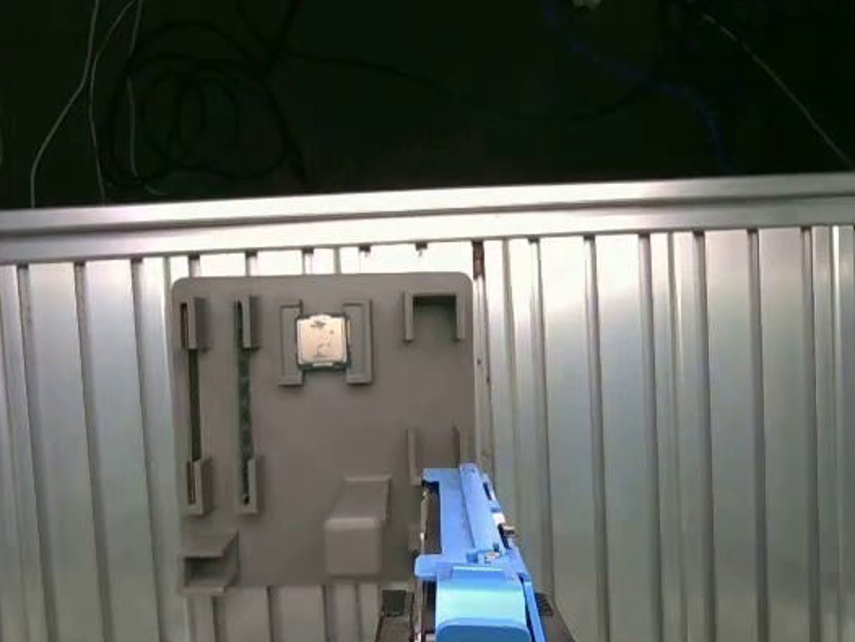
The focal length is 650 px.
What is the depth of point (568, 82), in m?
1.279
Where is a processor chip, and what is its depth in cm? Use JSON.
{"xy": [322, 340], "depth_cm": 43.3}
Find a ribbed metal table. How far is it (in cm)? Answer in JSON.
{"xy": [694, 429], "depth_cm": 46.6}
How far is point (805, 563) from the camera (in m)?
0.472
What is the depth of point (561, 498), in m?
0.464
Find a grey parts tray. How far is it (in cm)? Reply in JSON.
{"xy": [329, 462], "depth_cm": 44.9}
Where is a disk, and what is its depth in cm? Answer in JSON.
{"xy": [467, 584], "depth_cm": 13.4}
